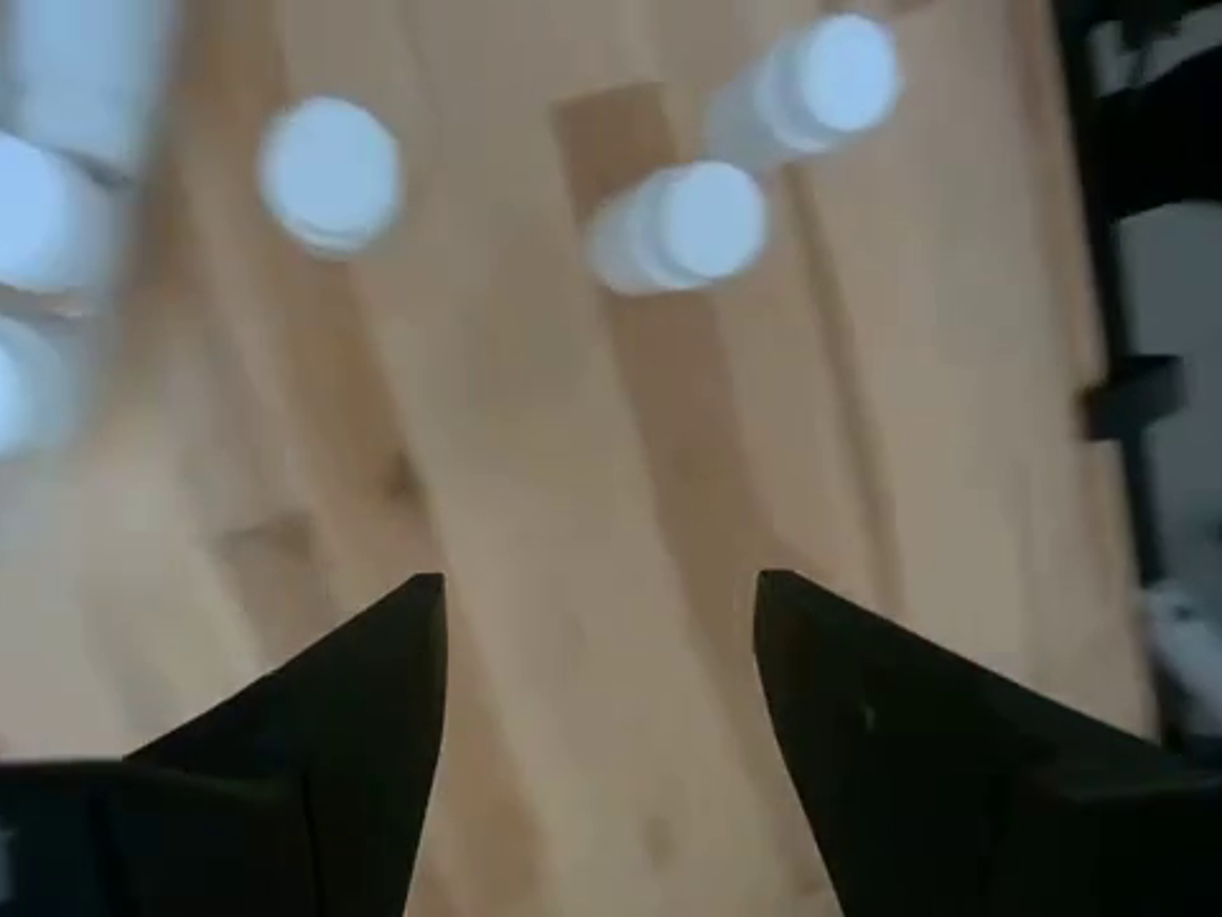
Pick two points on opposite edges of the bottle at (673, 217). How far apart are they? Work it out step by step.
Real size ~ 3.8 cm
Edges: (664, 169), (688, 288)
Size in the image = sqrt((688 - 664)**2 + (288 - 169)**2) = 121 px
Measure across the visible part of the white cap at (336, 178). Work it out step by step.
Real size ~ 4.0 cm
Edges: (277, 119), (385, 227)
Size in the image = sqrt((385 - 277)**2 + (227 - 119)**2) = 153 px
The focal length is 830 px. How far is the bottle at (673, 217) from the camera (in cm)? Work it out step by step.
Depth = focal length * real size / size in the image = 830 * 3.8 / 121 = 26.1 cm
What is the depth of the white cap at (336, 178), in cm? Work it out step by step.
Depth = focal length * real size / size in the image = 830 * 4.0 / 153 = 21.7 cm
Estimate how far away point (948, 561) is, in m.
0.383
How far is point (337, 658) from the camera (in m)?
0.078
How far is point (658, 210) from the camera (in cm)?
25.8
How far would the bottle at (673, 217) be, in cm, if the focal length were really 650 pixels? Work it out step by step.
Depth = focal length * real size / size in the image = 650 * 3.8 / 121 = 20.4 cm
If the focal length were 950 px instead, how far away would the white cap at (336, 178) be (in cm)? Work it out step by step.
Depth = focal length * real size / size in the image = 950 * 4.0 / 153 = 24.8 cm
